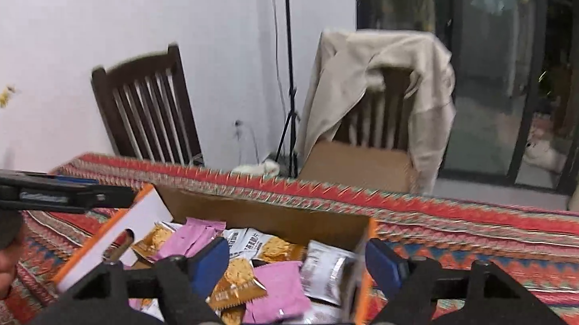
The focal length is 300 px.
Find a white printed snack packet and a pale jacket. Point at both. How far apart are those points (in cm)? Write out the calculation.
White printed snack packet: pixel (322, 268), depth ≈ 32.6 cm
Pale jacket: pixel (349, 60), depth ≈ 100.5 cm
Offset in the image plane ≈ 53.5 cm
Depth offset = 100.5 − 32.6 = 67.9 cm
Total distance = √(offset in the image plane² + depth offset²) = √(53.5² + 67.9²) = 86.4 cm
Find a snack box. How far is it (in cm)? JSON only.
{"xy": [156, 202], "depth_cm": 41.4}
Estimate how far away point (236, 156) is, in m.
1.659
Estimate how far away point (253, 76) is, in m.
1.707
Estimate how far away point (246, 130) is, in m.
1.726
